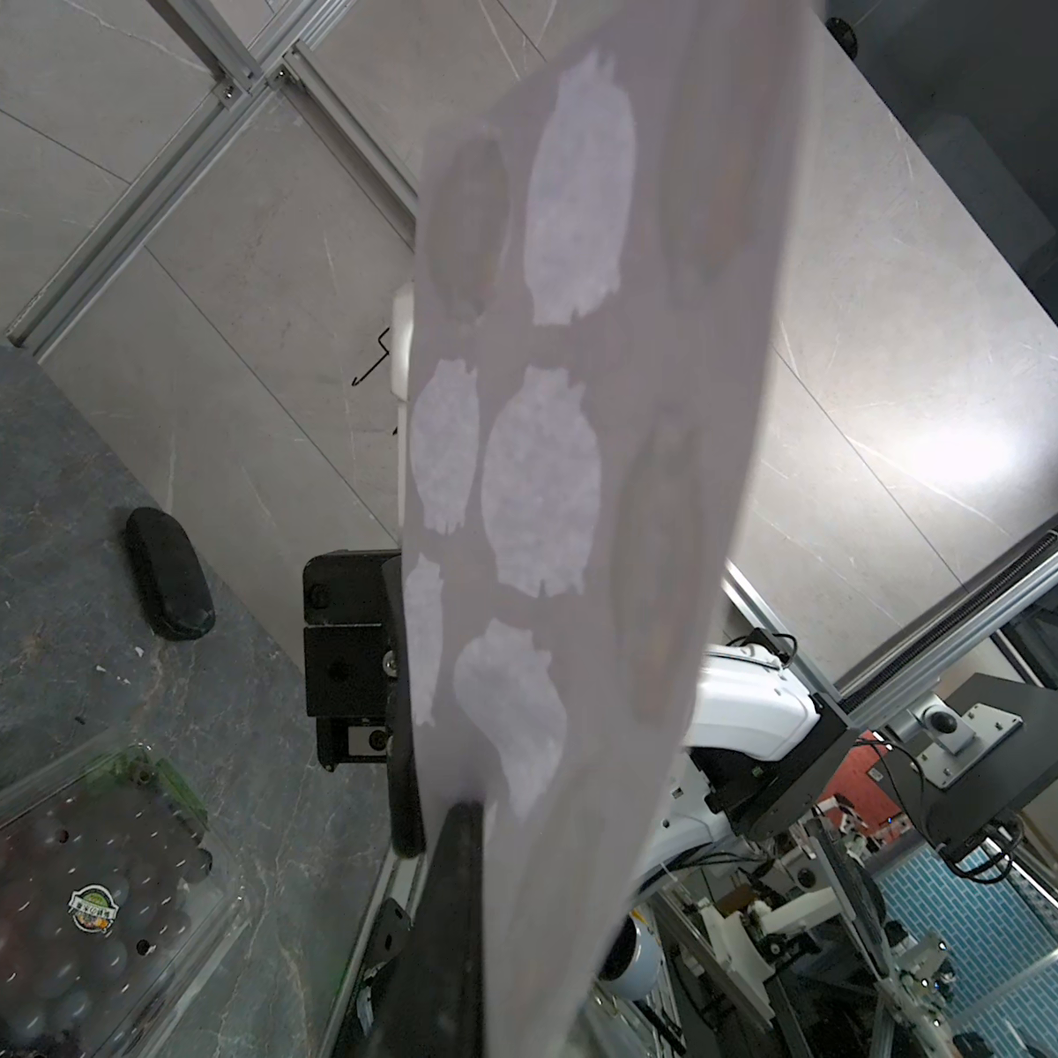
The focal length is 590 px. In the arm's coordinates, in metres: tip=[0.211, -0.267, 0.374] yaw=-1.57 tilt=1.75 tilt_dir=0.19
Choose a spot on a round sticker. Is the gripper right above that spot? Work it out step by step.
Round sticker: pixel (95, 905)
Going straight down, the gripper lands: below the image
Error right in the image: about -0.011 m
Error up in the image: about 0.181 m
Image right, in the arm's axes = (cos(yaw), sin(yaw)) = (cos(-1.57), sin(-1.57)) = (0.001, -1.000)
Image up, in the arm's axes = (-sin(yaw), cos(yaw)) = (1.000, 0.001)
Move = error right * image right + error up * image up = -0.011 * (0.001, -1.000) + 0.181 * (1.000, 0.001) = (0.181, 0.011) m
Target = tip + move = (0.211, -0.267) + (0.181, 0.011) = (0.392, -0.256) m
Distance to move = sqrt(0.181^2 + 0.011^2) = 0.181 m
Lined up (within 0.02 m)? 0.181 >= 0.02, so no
